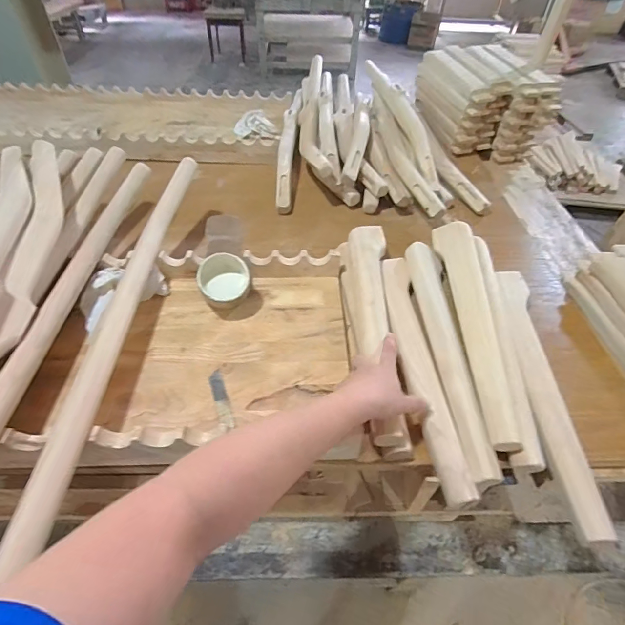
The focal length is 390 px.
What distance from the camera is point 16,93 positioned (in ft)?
4.028

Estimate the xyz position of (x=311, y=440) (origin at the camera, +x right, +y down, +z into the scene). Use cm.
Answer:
(-0.1, 11.4, 34.7)

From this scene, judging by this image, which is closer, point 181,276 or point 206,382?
point 206,382

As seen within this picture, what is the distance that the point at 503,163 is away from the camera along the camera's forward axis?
3.462 ft

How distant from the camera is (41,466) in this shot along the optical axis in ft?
1.324

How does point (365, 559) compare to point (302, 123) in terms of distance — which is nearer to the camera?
point (365, 559)

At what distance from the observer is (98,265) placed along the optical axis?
0.663 meters

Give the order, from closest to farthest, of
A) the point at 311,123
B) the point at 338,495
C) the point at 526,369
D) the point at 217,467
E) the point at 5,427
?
the point at 217,467
the point at 5,427
the point at 526,369
the point at 338,495
the point at 311,123

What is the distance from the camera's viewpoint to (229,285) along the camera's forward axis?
2.068 feet

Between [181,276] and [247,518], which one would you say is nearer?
[247,518]

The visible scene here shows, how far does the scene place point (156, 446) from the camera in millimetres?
448

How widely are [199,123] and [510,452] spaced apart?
46.11 inches

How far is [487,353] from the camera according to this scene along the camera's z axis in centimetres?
54.6

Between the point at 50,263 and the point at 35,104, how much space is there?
95.0 centimetres

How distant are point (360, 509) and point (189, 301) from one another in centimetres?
44.3

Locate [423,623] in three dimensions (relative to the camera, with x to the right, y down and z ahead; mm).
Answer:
(315, 882, 1103)

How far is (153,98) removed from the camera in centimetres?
123.8

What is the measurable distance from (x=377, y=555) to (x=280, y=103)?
1.240 meters

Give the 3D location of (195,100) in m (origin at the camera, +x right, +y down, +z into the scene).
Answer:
(-0.369, -0.670, 1.228)

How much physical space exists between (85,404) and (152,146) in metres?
0.831

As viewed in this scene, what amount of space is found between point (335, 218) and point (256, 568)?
2.230 feet

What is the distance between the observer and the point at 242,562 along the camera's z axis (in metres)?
0.574

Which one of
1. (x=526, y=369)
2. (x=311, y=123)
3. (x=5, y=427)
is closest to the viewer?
(x=5, y=427)
